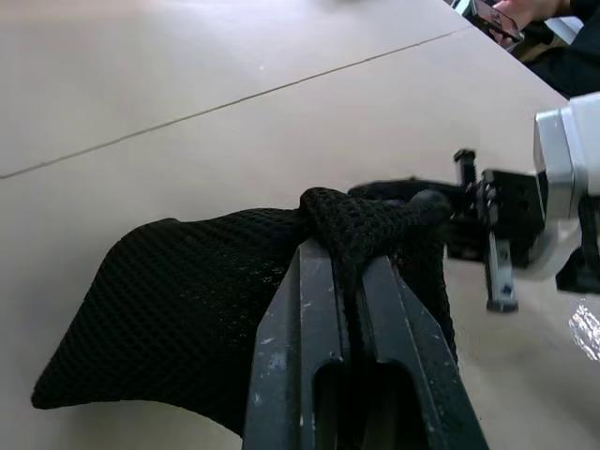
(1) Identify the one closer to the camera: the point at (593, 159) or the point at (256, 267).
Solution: point at (256, 267)
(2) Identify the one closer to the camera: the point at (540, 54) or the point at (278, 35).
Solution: point at (278, 35)
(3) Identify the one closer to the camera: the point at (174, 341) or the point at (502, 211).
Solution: point at (174, 341)
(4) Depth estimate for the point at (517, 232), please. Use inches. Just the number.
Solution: 6.9
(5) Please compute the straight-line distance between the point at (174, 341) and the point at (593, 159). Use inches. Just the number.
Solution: 6.7
